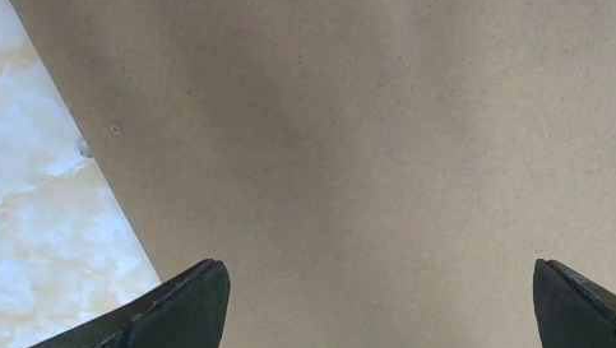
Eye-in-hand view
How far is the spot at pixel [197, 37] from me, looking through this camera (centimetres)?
~21.0 cm.

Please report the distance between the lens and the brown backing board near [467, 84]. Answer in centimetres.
~21.0 cm.

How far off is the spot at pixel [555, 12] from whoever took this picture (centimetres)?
~19.8 cm.

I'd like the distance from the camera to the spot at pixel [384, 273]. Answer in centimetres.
~24.3 cm.

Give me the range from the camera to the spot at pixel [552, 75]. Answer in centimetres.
~20.6 cm.

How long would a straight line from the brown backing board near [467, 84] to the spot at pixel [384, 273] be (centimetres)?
~9.0 cm.

